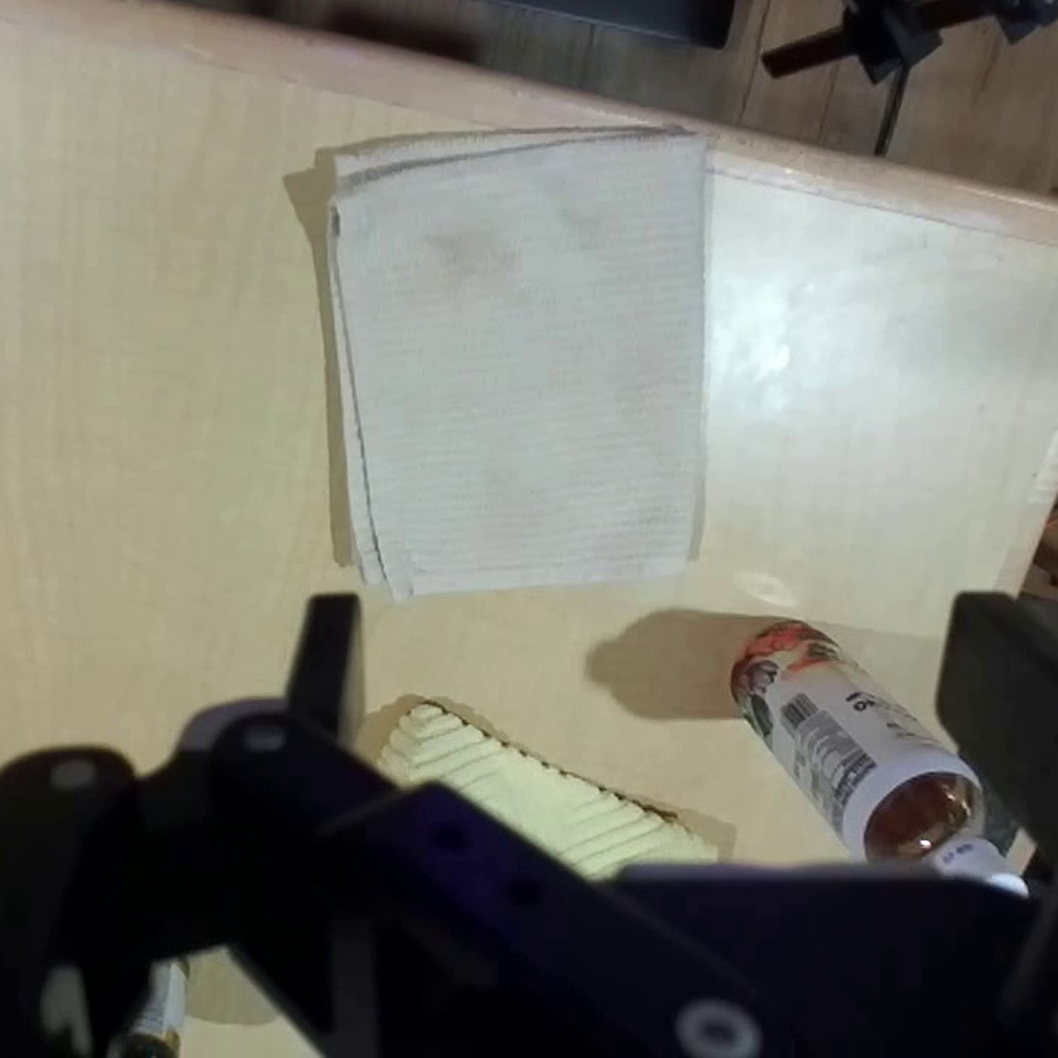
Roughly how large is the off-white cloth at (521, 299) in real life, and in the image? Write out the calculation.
Physical size ≈ 22.6 cm
Endpoints: (513, 134), (537, 583)
Size in pixels = √((537 - 513)² + (583 - 134)²) = 450 px
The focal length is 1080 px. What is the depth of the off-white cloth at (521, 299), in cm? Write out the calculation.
Depth = focal length × physical size / size in pixels = 1080 × 22.6 / 450 = 54.2 cm
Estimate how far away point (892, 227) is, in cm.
54.2
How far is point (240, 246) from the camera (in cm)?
50.7
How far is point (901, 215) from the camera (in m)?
0.540
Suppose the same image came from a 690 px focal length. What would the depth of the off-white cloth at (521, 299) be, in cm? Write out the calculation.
Depth = focal length × physical size / size in pixels = 690 × 22.6 / 450 = 34.7 cm
